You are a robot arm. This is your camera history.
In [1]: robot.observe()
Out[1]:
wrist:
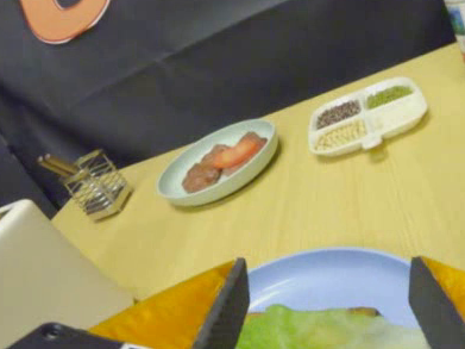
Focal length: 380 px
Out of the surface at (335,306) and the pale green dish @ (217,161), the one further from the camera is the pale green dish @ (217,161).
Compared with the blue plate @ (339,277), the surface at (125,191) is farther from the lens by 0.413 m.
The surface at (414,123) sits 0.409 m from the camera.
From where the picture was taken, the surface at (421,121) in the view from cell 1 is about 0.417 m away.
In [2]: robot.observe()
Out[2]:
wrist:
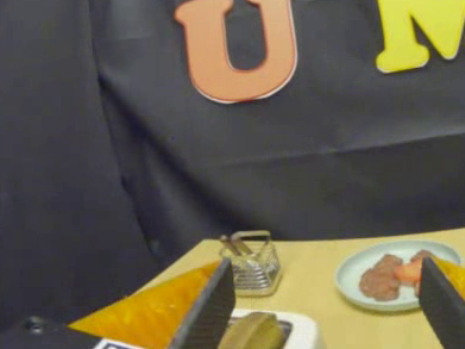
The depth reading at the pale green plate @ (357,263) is 0.638 m.
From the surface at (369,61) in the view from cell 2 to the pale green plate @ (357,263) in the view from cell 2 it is 0.489 m.
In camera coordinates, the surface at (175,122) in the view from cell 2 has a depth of 0.941 m.
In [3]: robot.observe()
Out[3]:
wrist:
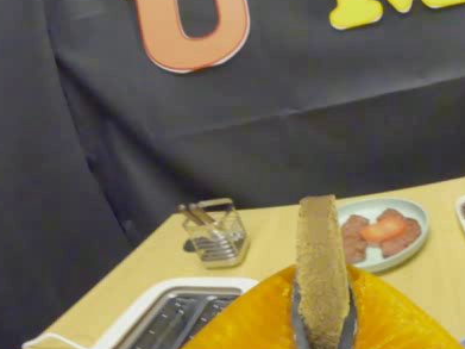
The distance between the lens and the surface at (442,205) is 0.588 m.
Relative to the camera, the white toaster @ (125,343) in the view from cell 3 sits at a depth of 0.264 m.
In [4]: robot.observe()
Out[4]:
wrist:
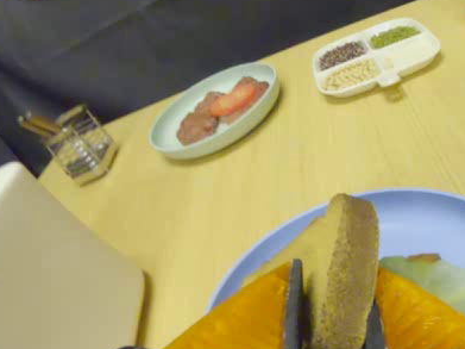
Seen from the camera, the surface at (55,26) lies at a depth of 0.754 m.
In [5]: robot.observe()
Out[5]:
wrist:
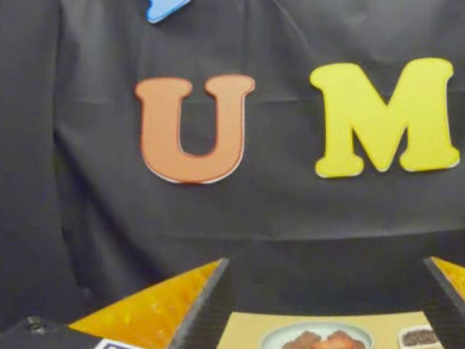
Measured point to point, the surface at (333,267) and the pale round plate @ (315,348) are 0.297 m apart.
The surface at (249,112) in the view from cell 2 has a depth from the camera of 0.886 m.
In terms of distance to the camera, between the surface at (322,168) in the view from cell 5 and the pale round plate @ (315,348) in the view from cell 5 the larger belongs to the surface at (322,168) in the view from cell 5.
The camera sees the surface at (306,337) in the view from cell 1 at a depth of 0.220 m.
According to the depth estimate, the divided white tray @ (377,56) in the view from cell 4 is 0.429 m from the camera.
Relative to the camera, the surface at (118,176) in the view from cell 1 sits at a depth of 0.687 m.
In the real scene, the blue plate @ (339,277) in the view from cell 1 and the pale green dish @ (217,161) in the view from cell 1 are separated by 0.341 m, point to point.
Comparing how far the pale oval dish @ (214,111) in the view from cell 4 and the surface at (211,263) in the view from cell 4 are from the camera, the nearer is the surface at (211,263) in the view from cell 4.
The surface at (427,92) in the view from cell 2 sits 0.722 m from the camera.
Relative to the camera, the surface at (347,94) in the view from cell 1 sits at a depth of 0.608 m.
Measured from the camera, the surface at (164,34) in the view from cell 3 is 0.854 m away.
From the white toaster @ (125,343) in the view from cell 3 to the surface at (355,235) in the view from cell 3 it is 0.425 m.
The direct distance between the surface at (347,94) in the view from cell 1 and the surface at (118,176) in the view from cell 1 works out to 0.443 m.
